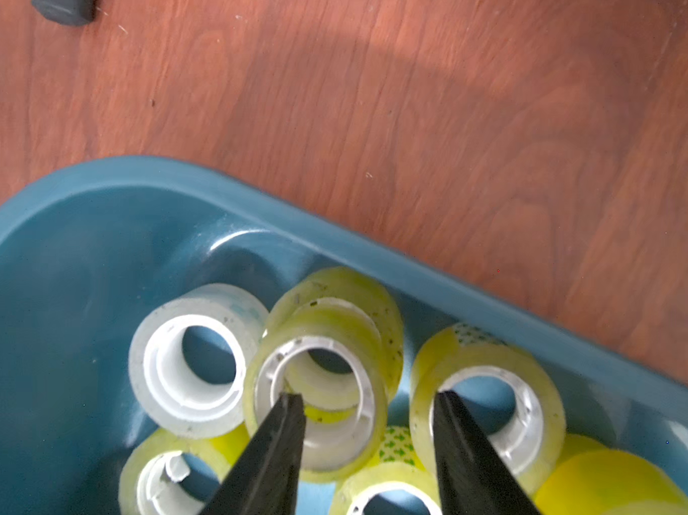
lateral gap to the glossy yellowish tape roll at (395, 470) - Right: 0.6 centimeters
